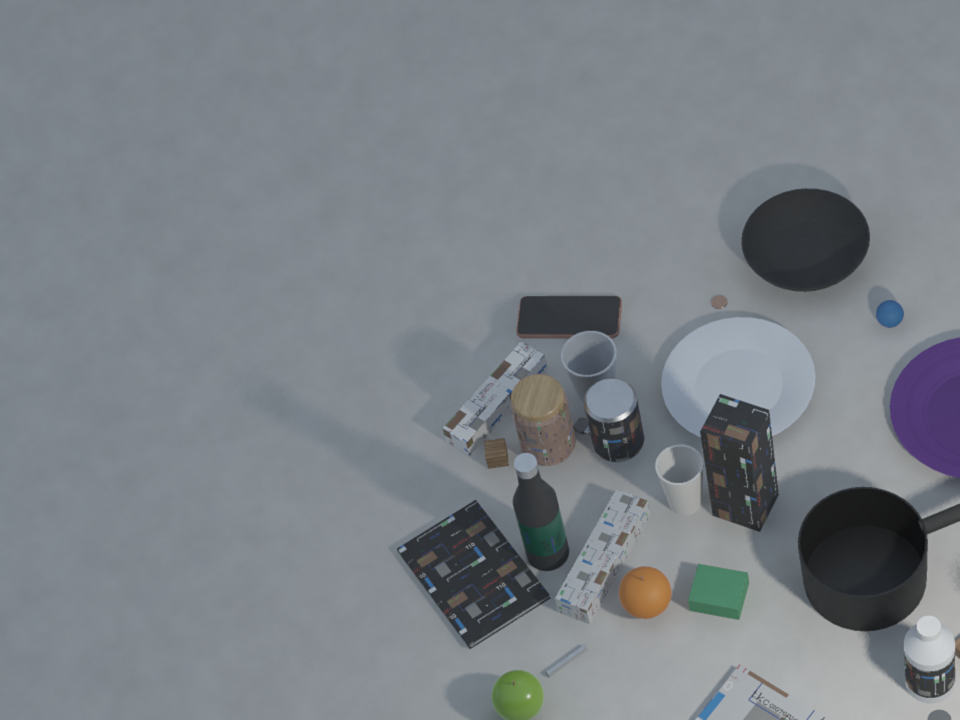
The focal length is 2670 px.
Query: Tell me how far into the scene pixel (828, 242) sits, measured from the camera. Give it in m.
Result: Pixel (828, 242) appears at a camera distance of 3.91m.
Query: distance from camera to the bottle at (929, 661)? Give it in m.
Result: The bottle at (929, 661) appears at a camera distance of 3.38m.
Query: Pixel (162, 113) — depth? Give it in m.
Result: Relative to the camera, pixel (162, 113) sits at a depth of 4.26m.
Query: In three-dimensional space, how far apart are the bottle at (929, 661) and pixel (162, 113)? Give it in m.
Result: distance from the bottle at (929, 661) to pixel (162, 113) is roughly 1.59m
